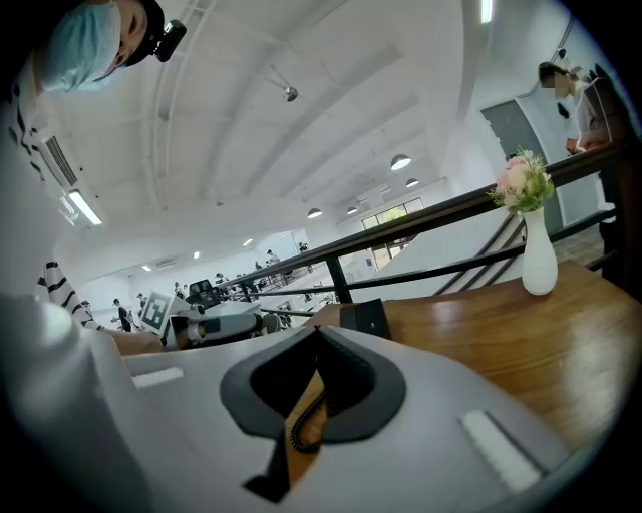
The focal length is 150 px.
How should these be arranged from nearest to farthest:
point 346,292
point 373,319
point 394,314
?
point 373,319, point 394,314, point 346,292

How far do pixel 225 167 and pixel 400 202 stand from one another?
6658mm

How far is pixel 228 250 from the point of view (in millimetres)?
5367

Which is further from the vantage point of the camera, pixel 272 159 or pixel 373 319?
pixel 272 159

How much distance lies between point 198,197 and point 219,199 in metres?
0.75

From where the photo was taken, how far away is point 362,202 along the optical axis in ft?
21.82

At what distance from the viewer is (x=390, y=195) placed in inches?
237.89

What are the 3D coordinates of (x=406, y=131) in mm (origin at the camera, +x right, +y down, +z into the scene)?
(2587, -3664, 3391)

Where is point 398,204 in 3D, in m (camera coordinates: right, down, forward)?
(3.483, -2.210, 6.059)

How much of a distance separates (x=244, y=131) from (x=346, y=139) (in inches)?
109.21

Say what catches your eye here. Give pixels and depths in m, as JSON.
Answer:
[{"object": "telephone", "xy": [364, 317], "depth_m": 0.401}]

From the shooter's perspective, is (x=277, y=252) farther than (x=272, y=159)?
Yes

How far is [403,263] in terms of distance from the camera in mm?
1777

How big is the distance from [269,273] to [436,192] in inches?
266.19

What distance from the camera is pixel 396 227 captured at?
561mm

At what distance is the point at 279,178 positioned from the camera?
481.2 cm

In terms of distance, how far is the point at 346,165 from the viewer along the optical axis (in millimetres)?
4885

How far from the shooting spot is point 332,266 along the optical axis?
0.84 meters
